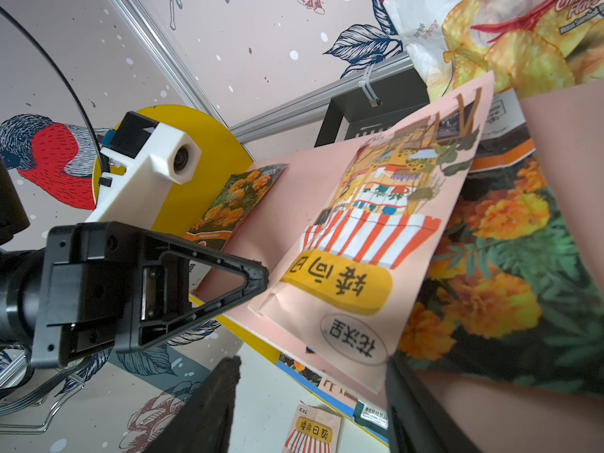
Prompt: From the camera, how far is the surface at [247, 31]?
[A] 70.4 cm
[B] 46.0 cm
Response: B

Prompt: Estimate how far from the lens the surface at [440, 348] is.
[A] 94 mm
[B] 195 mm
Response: A

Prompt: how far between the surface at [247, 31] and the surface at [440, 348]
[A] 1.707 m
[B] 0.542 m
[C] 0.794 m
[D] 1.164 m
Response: B

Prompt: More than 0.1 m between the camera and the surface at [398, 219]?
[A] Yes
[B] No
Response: A

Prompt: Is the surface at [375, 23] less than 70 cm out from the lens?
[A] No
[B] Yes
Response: B

